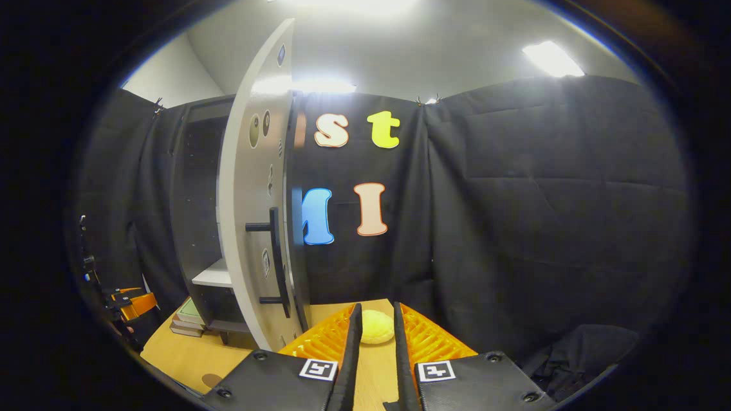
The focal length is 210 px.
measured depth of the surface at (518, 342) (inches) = 21.3
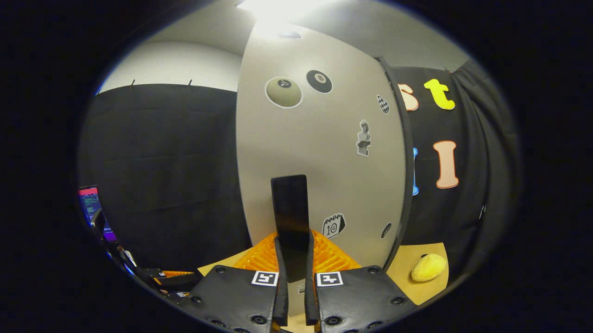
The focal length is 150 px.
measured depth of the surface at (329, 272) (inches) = 2.7
